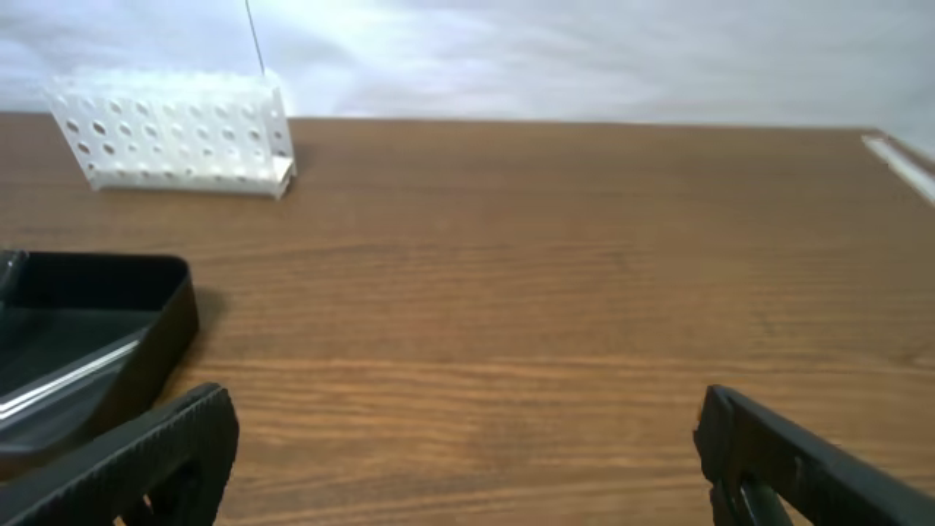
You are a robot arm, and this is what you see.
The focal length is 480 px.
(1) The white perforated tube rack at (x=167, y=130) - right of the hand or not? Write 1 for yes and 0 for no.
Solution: 0
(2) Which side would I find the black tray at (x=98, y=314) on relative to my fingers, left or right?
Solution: Left
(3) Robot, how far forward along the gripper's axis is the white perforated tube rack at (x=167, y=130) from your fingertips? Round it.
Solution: Approximately 32 centimetres
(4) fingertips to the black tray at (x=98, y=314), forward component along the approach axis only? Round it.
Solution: Approximately 16 centimetres
